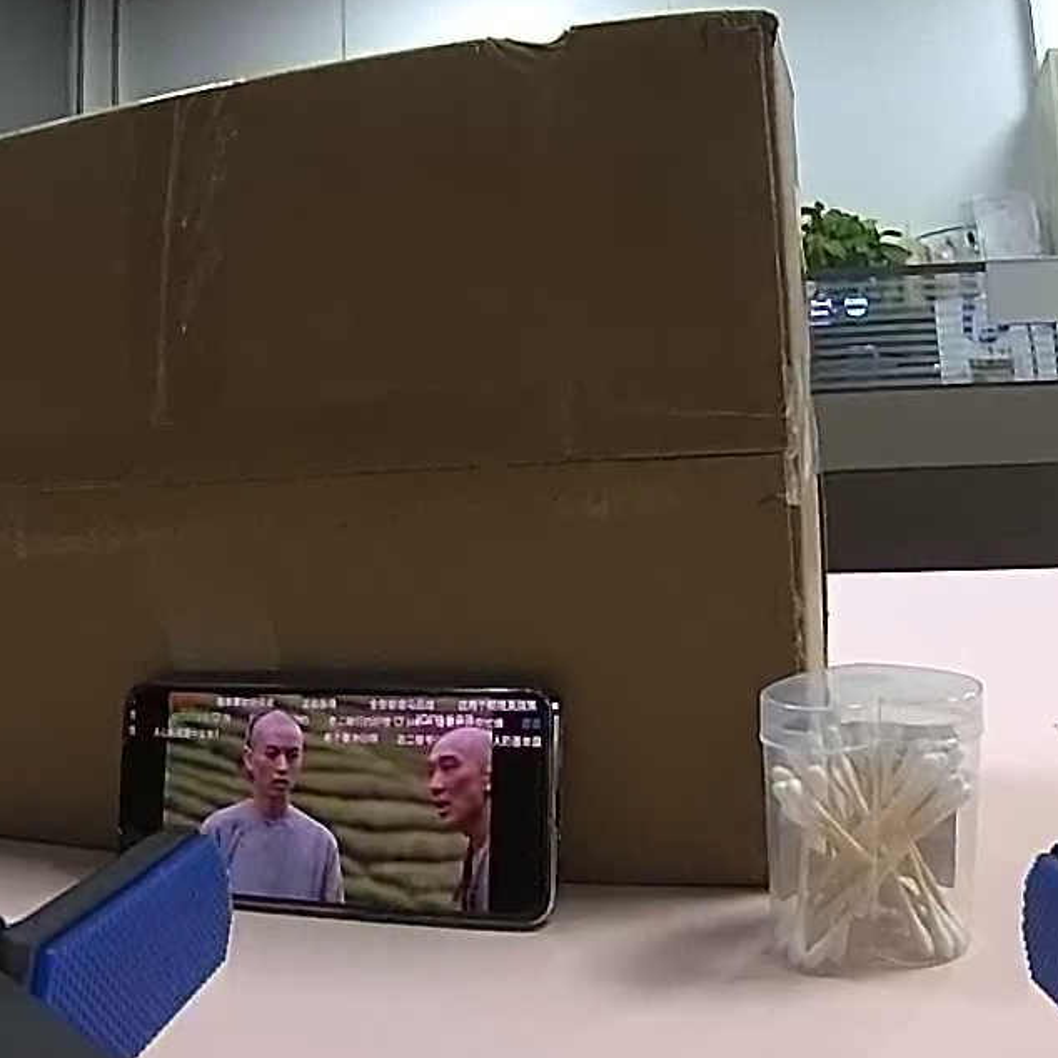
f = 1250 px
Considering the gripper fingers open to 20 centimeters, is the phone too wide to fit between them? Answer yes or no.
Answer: No
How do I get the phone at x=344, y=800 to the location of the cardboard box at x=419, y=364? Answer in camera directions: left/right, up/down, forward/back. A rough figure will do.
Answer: 3 centimeters right / 15 centimeters up / 1 centimeter forward
